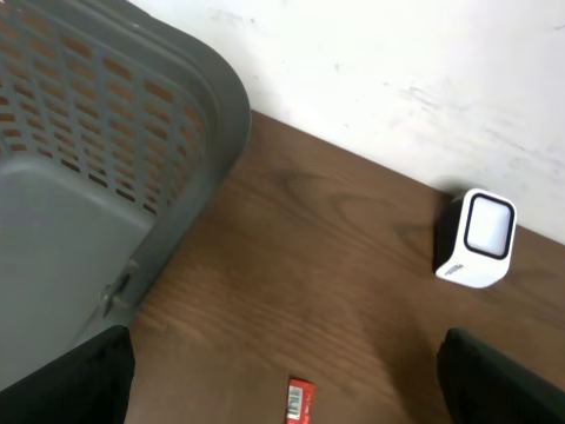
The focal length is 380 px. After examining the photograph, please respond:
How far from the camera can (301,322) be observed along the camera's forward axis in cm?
48.1

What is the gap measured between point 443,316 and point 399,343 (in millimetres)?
84

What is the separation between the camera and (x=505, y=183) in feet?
1.918

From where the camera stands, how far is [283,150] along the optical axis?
1.927 feet

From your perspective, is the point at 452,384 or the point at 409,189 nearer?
the point at 452,384

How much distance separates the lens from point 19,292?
419 millimetres

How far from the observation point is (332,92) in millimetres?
537

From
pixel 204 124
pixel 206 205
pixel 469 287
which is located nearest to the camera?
pixel 206 205

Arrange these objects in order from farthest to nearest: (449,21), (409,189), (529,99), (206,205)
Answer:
(409,189) → (529,99) → (449,21) → (206,205)

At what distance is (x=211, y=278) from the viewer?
47.5cm

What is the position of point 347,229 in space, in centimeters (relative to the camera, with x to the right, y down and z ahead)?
(9.5, 2.5, 55.8)

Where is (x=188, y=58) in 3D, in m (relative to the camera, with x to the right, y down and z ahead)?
(-0.066, -0.108, 0.268)

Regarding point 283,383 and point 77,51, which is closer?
point 77,51

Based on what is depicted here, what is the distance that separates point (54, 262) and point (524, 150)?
618 millimetres

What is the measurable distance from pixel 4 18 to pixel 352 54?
1.181 feet

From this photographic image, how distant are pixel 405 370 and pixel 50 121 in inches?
20.30

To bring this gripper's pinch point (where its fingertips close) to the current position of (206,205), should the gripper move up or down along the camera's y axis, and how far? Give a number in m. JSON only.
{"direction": "up", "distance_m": 0.038}

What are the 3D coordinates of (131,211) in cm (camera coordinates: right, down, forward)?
(-19.1, -0.1, 48.3)

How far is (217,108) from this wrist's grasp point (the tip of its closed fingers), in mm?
206

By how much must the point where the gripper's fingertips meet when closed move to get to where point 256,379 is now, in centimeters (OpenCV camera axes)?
(-3.0, 15.9, 34.4)

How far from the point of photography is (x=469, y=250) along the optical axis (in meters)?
0.518

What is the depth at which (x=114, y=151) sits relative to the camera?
16.00 inches

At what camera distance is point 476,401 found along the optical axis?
7.9 centimetres

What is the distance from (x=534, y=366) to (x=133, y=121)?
0.617 metres

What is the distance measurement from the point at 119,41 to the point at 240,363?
349 millimetres

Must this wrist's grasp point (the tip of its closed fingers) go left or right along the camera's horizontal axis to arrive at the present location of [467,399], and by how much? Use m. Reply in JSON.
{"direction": "right", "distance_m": 0.041}

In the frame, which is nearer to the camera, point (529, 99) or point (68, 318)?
point (68, 318)
